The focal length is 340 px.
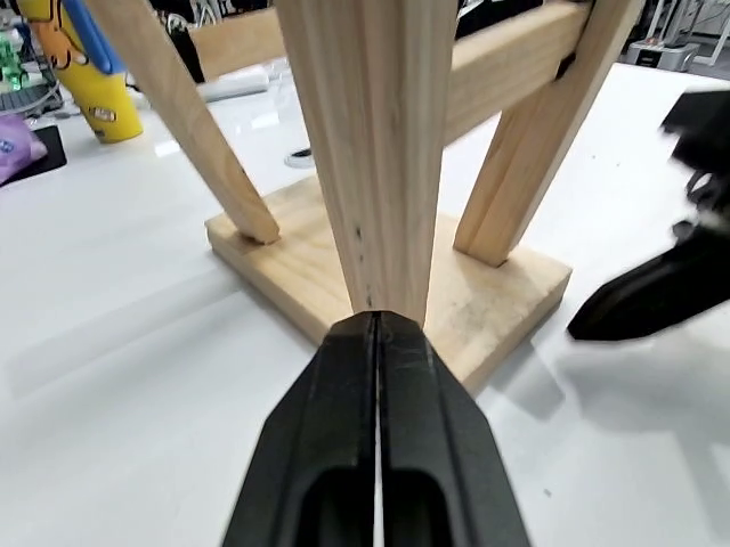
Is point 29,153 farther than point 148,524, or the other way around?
point 29,153

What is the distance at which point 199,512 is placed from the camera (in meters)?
0.149

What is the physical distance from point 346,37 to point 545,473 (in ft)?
0.566

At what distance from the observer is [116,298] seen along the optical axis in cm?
25.7

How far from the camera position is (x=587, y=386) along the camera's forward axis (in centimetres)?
17.8

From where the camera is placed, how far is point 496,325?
0.182 meters

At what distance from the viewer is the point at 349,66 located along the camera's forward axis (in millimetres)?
82

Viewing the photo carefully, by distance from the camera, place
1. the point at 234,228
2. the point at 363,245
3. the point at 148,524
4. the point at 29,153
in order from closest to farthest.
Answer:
the point at 363,245 < the point at 148,524 < the point at 234,228 < the point at 29,153

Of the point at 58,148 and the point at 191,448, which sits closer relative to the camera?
the point at 191,448

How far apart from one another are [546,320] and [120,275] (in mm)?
316

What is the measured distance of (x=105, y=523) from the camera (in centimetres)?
14.8

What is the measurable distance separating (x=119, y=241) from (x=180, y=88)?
0.649 feet

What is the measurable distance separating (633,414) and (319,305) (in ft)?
0.549

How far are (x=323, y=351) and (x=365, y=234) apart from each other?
0.165 feet

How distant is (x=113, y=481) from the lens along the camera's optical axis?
0.161 metres

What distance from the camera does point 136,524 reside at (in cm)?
14.7

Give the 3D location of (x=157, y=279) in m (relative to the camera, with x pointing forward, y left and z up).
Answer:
(0.270, 0.167, 0.014)

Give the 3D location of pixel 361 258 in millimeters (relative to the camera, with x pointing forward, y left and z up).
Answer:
(118, 4, 14)

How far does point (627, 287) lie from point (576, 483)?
9.0cm

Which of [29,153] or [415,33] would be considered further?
[29,153]

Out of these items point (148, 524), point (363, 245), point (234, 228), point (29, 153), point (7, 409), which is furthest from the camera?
point (29, 153)

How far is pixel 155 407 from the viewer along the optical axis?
18.8 cm

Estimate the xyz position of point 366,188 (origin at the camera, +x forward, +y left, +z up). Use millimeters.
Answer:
(101, 2, 32)
